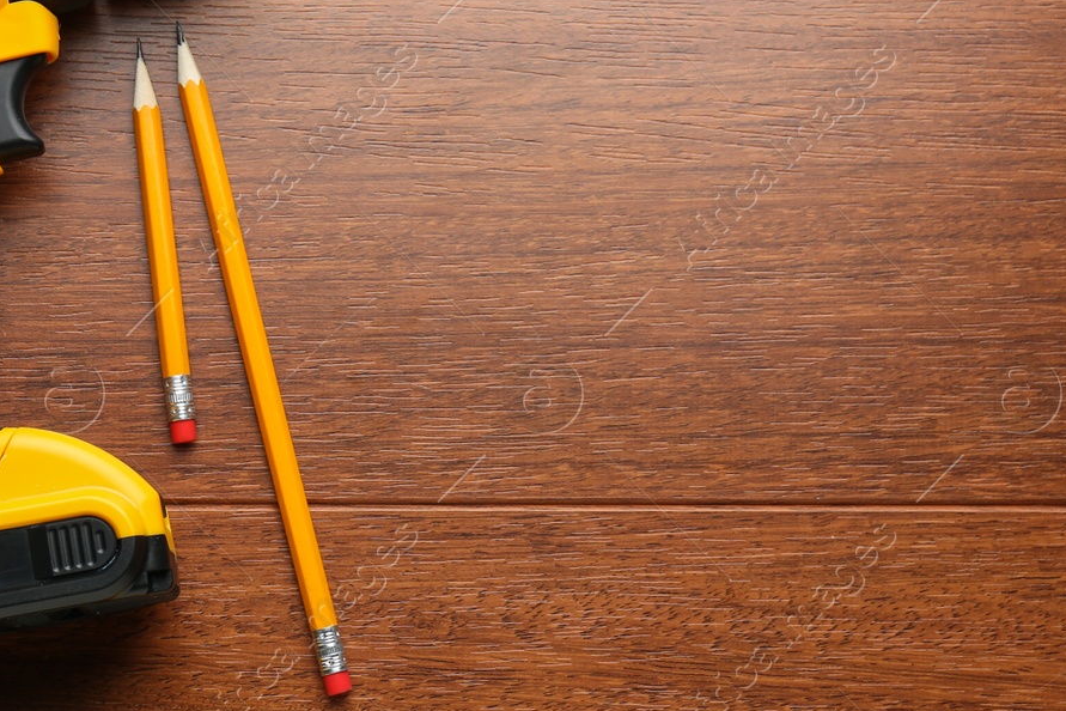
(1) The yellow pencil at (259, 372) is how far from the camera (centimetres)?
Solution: The depth of the yellow pencil at (259, 372) is 45.7 cm.
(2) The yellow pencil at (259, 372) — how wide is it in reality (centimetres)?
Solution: To grasp the yellow pencil at (259, 372), the gripper must open about 0.8 cm.
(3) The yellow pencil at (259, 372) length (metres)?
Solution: Taking its longest dimension, the yellow pencil at (259, 372) measures about 0.196 m.
